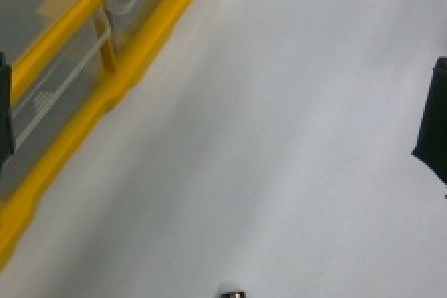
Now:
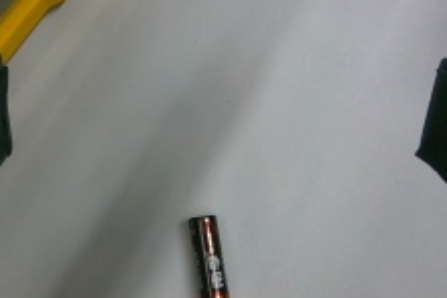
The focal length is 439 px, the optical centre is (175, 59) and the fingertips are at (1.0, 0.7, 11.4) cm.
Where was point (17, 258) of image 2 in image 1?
out of view
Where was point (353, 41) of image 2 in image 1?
[358, 138]
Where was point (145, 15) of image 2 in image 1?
[183, 115]
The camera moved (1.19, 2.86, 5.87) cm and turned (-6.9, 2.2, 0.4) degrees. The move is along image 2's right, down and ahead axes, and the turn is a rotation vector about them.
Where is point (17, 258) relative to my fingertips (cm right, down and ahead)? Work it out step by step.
Match in image 1: out of view, so can't triangulate
Estimated depth ≈ 21.1 cm
Right of the camera ≈ -7.7 cm
Down from the camera ≈ 9.7 cm
From the fingertips = (right, down, depth) - fingertips = (-7.7, 9.7, 21.1) - (1.0, 0.7, 11.4) = (-8.7, 9.0, 9.7) cm
Between the fingers? no
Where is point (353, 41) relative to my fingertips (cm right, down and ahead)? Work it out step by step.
Match in image 1: (358, 138)
Lens distortion: small
With the camera's turn undone = (358, 138) rotated by (6.9, -2.2, -0.4) degrees = (336, 82)
Disparity in y = 82 - 41 = 41 px
Pixels from centre = 82 - 59 = 23 px
Depth = (focal length × move down - pixels from centre × move ahead) / disparity = (439 × 2.86 - 23 × 5.87) / 41 = (1255.54 - 135.01) / 41 = 1120.53 / 41 = 27.3 cm
Right of the camera = (x - centre x) × depth / focal length = (353 - 175) × 27.3 / 439 = 11.1 cm
Down from the camera = (y - centre y) × depth / focal length = (41 - 59) × 27.3 / 439 = -1.1 cm
From the fingertips = (right, down, depth) - fingertips = (11.1, -1.1, 27.3) - (1.0, 0.7, 11.4) = (10.1, -1.8, 15.9) cm
Between the fingers? no
